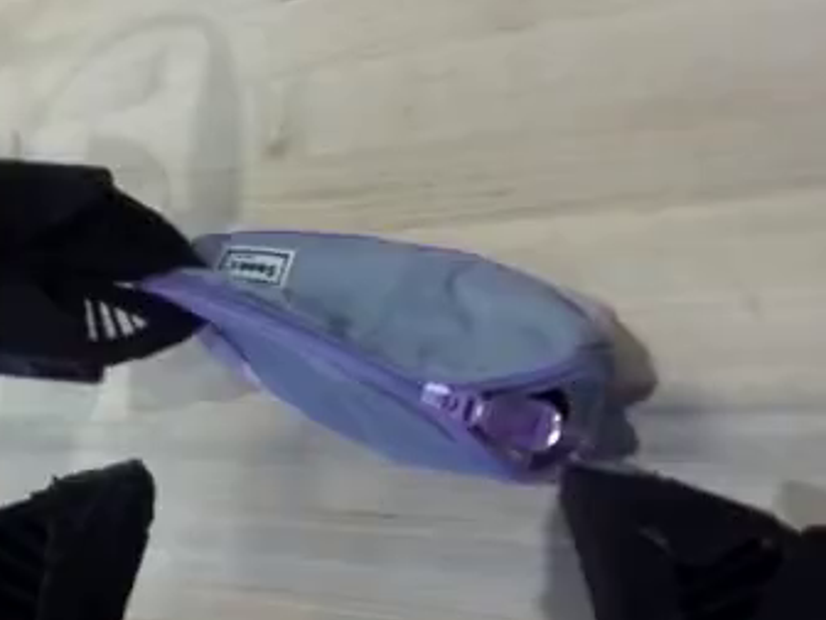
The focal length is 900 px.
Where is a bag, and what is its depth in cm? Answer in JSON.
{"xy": [428, 353], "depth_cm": 34.7}
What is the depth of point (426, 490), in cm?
41.8
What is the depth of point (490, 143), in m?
0.42
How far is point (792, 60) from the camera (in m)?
0.36
